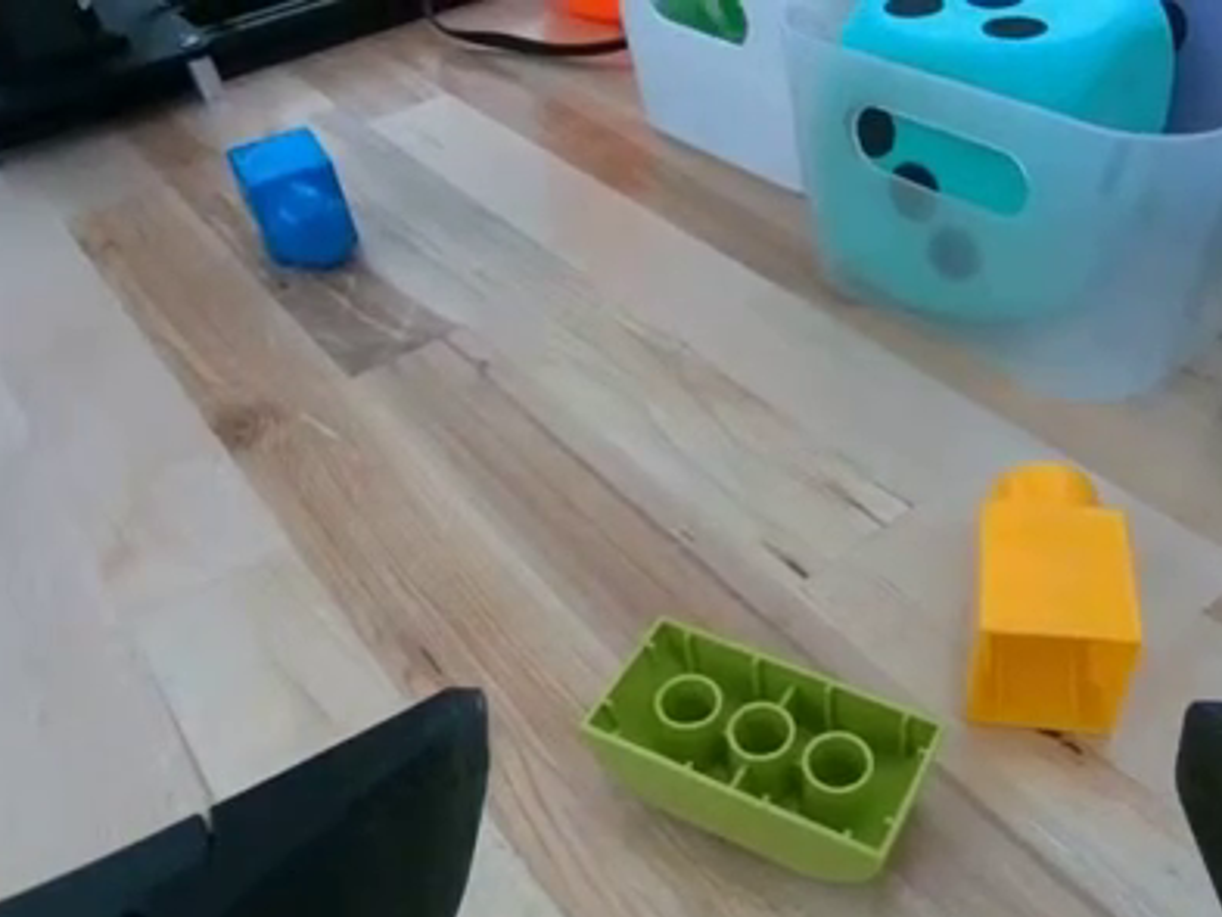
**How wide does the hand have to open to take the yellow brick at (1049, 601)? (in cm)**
Approx. 3.1 cm

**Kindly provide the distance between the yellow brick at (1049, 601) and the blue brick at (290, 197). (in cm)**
Approx. 29.8 cm

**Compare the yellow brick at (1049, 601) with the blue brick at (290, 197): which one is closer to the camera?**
The yellow brick

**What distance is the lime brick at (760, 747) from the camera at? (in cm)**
Approx. 20.1 cm

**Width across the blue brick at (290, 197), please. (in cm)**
Approx. 3.3 cm

